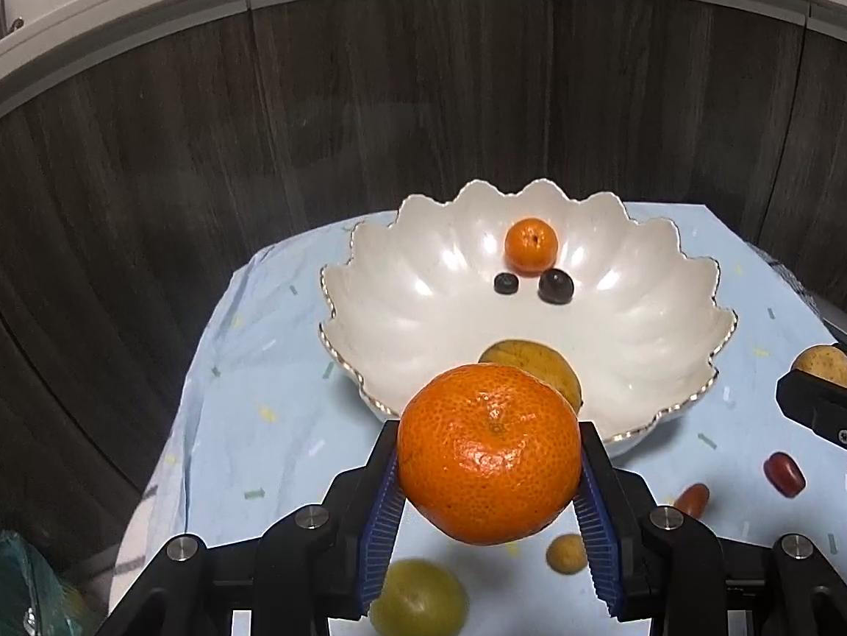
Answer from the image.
[request] Can you tell whether the green fruit at (421, 606) is farther from the camera or closer to it than the white scalloped bowl at (413, 304)?
[reply] closer
[request] if the fingers only open to 3 inches, is the orange at (487, 443) narrow enough for them?
[reply] yes
[request] What vertical direction in the picture is the white scalloped bowl at (413, 304) from the orange at (487, 443), up or down?
[reply] up
[request] To be at the orange at (487, 443), must the green fruit at (421, 606) go farther from the camera or closer to it?
[reply] closer
[request] Which direction on screen, down or up, brings the white scalloped bowl at (413, 304) to the green fruit at (421, 606)?
[reply] down
